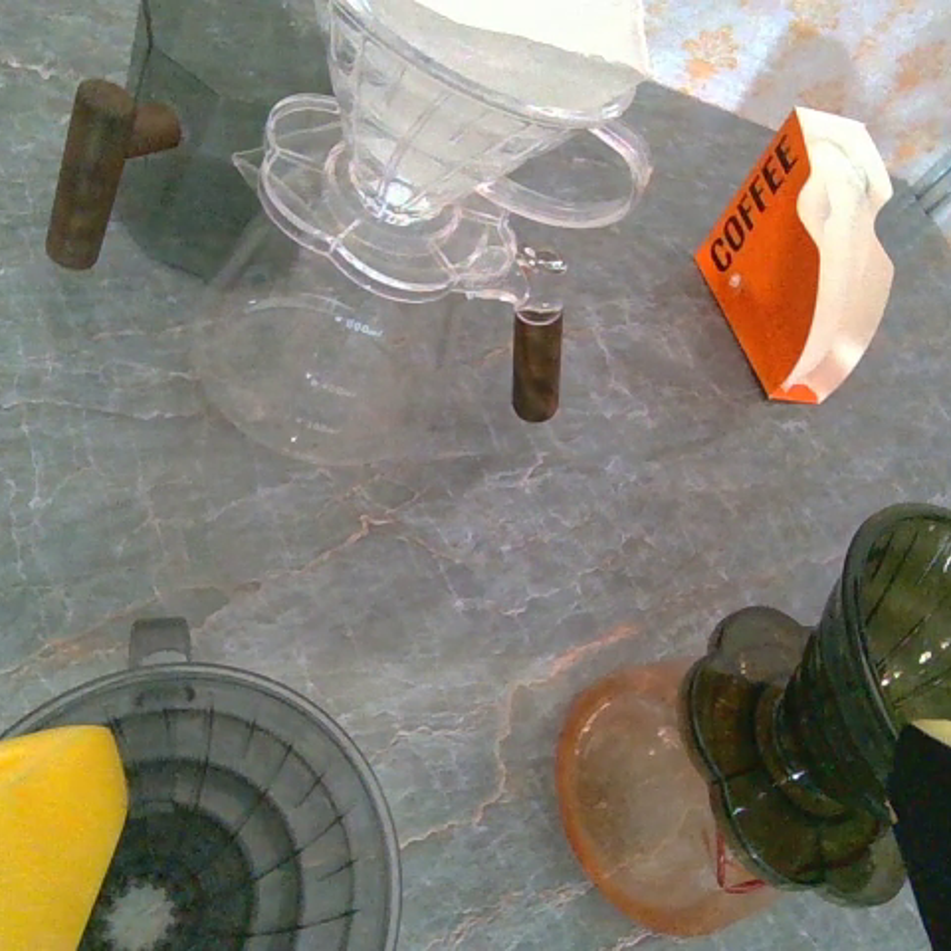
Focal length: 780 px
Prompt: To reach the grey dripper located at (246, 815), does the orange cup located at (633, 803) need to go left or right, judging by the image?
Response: Left.

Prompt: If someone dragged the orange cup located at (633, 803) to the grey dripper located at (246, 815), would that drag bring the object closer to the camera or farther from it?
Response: Closer.

